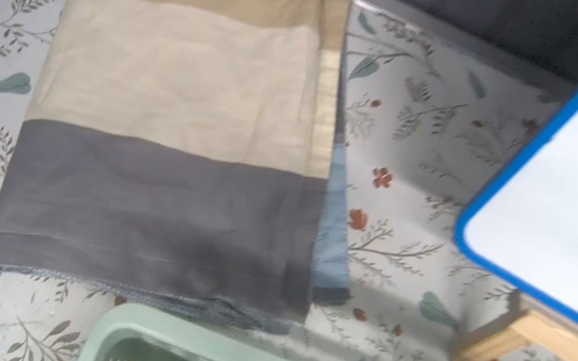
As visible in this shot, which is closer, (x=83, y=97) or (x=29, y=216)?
(x=29, y=216)

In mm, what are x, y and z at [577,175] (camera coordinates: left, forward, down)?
(-120, 189, -1)

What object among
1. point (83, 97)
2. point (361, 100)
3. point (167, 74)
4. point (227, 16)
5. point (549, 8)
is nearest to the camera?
point (83, 97)

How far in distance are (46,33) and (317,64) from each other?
222 millimetres

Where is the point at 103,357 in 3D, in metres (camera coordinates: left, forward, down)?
(0.089, 0.184, 0.079)

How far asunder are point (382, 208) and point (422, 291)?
0.063 metres

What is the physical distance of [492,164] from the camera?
35.8cm

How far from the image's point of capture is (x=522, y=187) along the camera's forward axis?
199 millimetres

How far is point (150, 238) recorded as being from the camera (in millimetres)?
261

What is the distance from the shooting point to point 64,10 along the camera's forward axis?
0.316 meters

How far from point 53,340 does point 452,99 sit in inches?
13.98

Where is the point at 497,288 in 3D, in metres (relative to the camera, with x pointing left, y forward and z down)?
(-0.151, 0.317, 0.076)

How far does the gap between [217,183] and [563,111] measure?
19.4 cm

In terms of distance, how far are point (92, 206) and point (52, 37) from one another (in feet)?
0.467

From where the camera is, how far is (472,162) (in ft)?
1.166

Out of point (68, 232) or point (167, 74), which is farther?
point (167, 74)

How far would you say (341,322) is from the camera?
0.285 meters

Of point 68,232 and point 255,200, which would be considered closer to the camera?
point 68,232

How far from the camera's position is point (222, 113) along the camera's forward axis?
304mm

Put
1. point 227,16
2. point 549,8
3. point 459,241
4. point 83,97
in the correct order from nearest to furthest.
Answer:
point 459,241, point 83,97, point 227,16, point 549,8

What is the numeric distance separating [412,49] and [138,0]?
0.781 feet

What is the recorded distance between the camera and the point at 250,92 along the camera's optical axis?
0.313 metres

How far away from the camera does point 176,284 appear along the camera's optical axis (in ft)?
0.835
